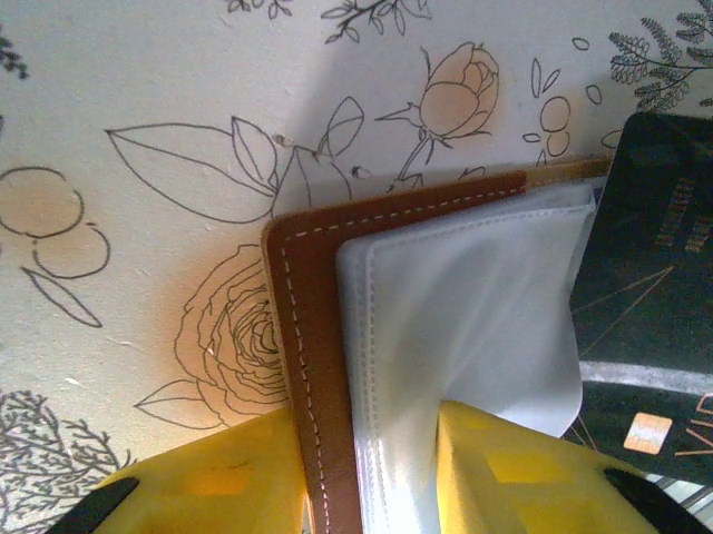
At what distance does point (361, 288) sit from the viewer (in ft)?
0.246

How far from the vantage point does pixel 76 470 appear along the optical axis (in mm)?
75

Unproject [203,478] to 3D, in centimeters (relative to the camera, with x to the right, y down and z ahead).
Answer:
(-2.5, 3.4, 6.8)

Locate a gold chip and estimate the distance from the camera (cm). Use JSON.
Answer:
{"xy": [647, 432], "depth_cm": 10.9}

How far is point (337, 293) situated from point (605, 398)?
3.10 inches

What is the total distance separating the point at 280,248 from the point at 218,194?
13 mm

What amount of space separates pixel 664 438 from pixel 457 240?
3.18 inches

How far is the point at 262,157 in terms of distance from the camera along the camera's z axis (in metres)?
0.071

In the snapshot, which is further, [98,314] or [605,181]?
[605,181]

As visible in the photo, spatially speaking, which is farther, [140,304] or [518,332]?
[518,332]

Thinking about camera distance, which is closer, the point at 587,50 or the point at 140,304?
the point at 140,304

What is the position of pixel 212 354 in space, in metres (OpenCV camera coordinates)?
(-0.027, 0.016, 0.079)

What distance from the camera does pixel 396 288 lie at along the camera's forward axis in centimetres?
7.8

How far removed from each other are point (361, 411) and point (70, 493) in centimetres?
5.4

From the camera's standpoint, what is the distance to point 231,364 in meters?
0.081

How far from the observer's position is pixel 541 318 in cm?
10.1

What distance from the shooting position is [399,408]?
3.40 inches

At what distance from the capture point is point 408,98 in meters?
0.079
